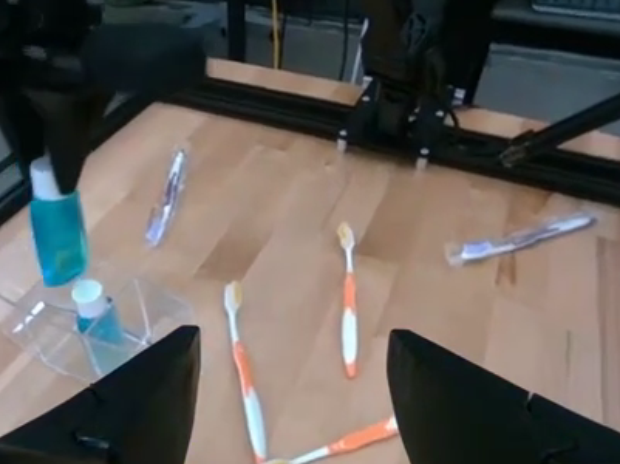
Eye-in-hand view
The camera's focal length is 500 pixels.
If the robot kept only the left half of the image, would the bottle at x=57, y=209 still be visible?
Yes
Reading the photo right to left like a line of Arabic text, do you come to the bottle at x=57, y=209 before or after the photo's centre?
After
